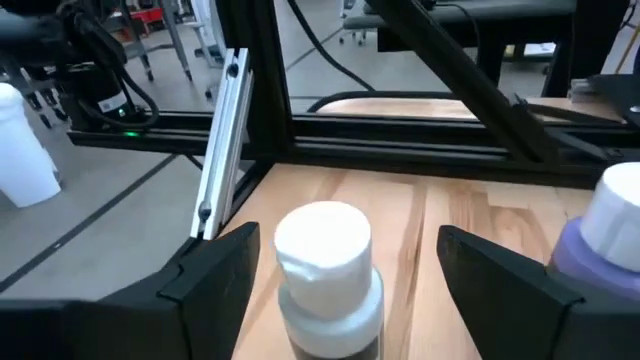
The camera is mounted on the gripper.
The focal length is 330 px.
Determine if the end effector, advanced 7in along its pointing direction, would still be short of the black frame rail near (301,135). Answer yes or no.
Yes
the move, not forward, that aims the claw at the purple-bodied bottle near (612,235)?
Right by 3in; up by 0in
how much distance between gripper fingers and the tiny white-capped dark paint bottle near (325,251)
1in
